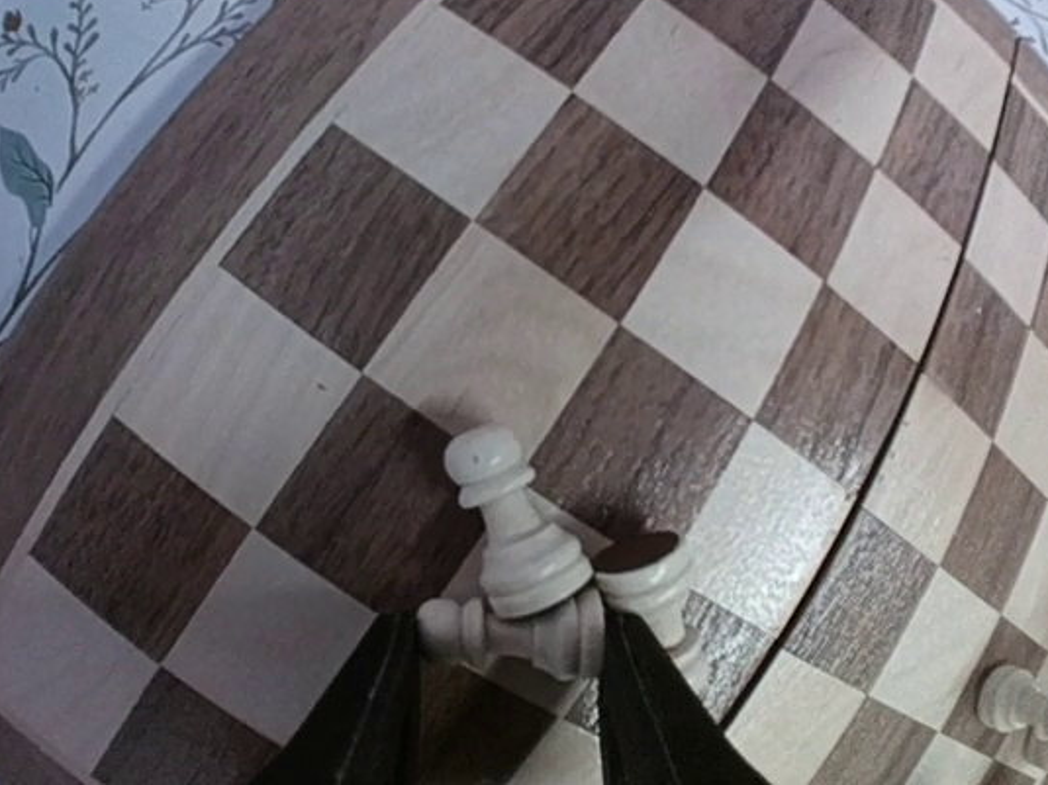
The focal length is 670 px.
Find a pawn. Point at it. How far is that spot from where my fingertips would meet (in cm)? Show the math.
Where the fingertips would meet: at (510, 643), depth ≈ 9.4 cm
Pawn: at (537, 568), depth ≈ 8.8 cm
Forward = object depth − fingertip depth = 8.8 − 9.4 = -0.6 cm
Right of the fingertips ≈ 0.4 cm
Down from the fingertips ≈ -1.5 cm
Total distance = √(forward² + right² + down²) = √((-0.6)² + 0.4² + (-1.5)²) = 1.7 cm
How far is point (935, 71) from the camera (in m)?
0.132
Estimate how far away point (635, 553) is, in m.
0.094
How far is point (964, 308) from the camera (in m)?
0.123
